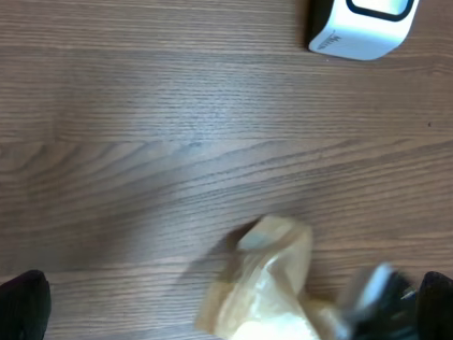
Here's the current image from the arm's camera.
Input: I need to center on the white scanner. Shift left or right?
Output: Right
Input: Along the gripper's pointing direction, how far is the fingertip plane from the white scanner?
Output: About 11.4 inches
